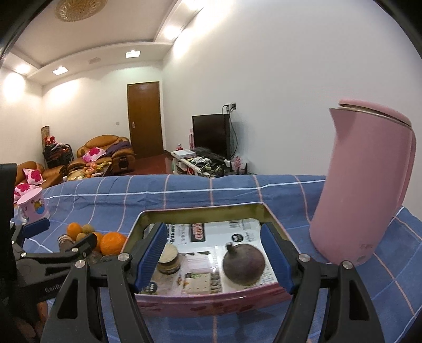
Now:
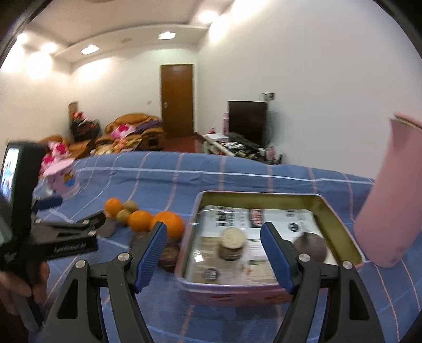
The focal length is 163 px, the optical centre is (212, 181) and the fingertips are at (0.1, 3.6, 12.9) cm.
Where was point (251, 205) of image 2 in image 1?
[193, 220]
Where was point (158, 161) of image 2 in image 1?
[110, 185]
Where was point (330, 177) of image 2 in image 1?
[278, 182]
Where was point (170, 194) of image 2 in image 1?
[121, 216]
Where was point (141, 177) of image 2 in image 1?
[97, 202]
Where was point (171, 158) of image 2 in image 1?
[122, 182]
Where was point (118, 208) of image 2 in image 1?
[77, 231]
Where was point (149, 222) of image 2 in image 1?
[100, 243]
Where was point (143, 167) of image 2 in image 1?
[98, 193]
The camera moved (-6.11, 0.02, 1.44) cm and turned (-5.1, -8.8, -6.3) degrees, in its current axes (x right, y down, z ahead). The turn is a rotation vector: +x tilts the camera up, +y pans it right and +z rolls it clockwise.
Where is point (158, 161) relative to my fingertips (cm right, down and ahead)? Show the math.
Match in image 1: (110, 185)
Lens distortion: too large to triangulate
Depth: about 33.1 cm
Right of the camera: about -11.5 cm
Down from the camera: about -4.3 cm
From the fingertips = (right, down, depth) - fingertips = (-11.5, -4.3, 33.1) - (0.1, 3.6, 12.9) = (-11.6, -7.9, 20.2) cm
Would the fingertips close on that exact spot? no
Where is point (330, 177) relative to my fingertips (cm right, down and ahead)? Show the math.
Match in image 1: (278, 182)
Lens distortion: too large to triangulate
Depth: about 25.8 cm
Right of the camera: about 23.3 cm
Down from the camera: about -0.7 cm
From the fingertips = (right, down, depth) - fingertips = (23.3, -0.7, 25.8) - (0.1, 3.6, 12.9) = (23.2, -4.3, 12.9) cm
Would the fingertips close on that exact spot? no
